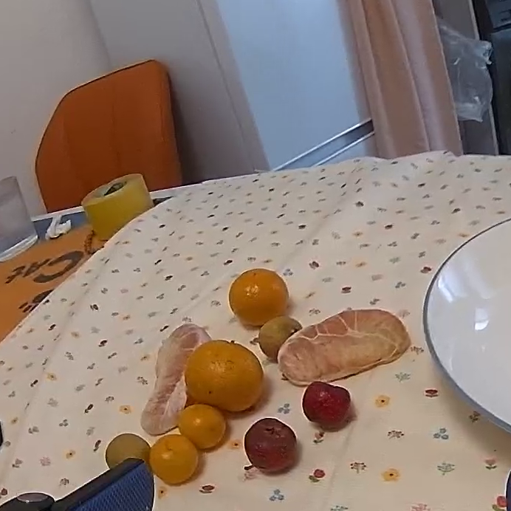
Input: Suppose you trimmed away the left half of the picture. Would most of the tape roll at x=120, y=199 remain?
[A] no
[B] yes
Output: A
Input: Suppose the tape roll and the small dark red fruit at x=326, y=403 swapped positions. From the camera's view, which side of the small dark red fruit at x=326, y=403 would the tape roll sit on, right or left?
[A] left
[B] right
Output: B
